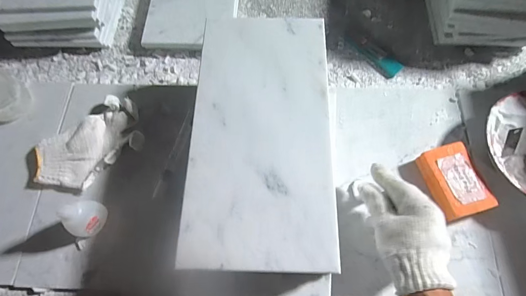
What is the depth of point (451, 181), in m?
0.404
